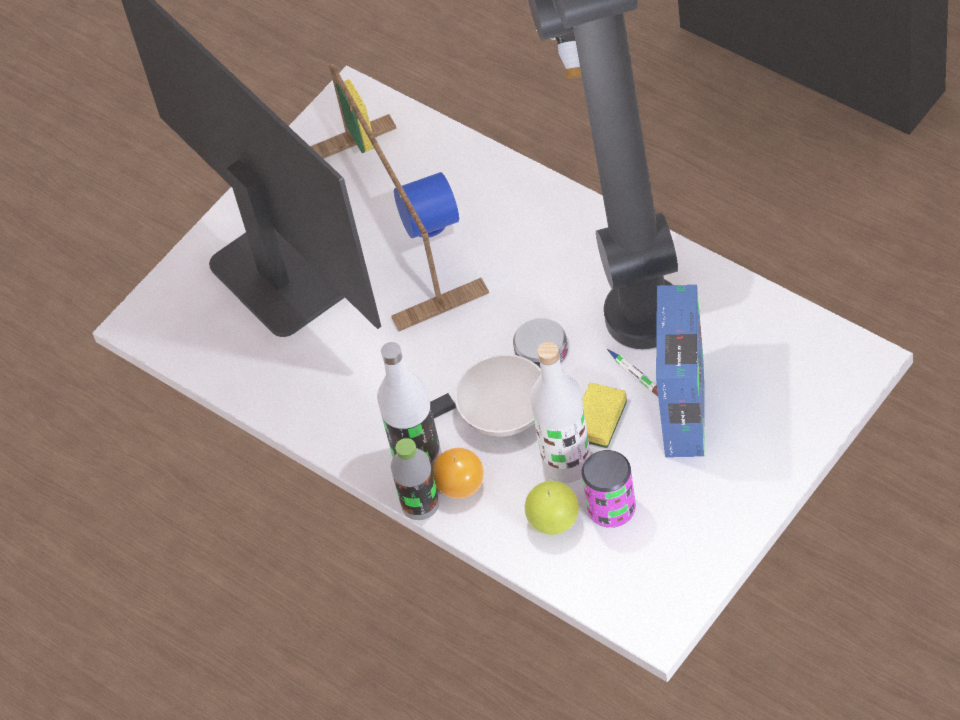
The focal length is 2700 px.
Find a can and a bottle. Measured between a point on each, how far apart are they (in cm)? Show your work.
Can: pixel (537, 335), depth: about 426.1 cm
Bottle: pixel (559, 418), depth: about 399.4 cm
Offset in the image plane: about 12.8 cm
Depth offset = 426.1 - 399.4 = 26.7 cm
Distance = sqrt(offset in the image plane^2 + depth offset^2) = sqrt(12.8^2 + 26.7^2) = 29.6 cm
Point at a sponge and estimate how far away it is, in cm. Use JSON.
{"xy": [353, 119], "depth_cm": 443.3}
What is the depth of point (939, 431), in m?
5.218
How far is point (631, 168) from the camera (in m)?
3.995
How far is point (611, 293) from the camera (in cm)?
429.1
